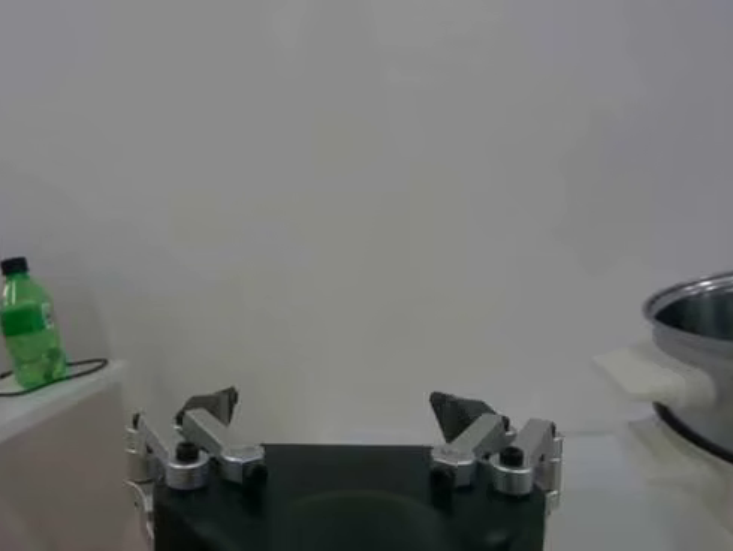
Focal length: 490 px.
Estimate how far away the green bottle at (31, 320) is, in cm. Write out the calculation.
Actual span ≈ 6.4 cm
Edges: (0, 329), (52, 315)
Span in pixels = √((52 − 0)² + (329 − 315)²) = 54 px
Depth = focal length × actual span / span in pixels = 490 × 6.4 / 54 = 58.1 cm
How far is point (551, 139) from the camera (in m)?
0.60
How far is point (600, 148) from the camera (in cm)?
58.4
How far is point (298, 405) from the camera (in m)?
0.76
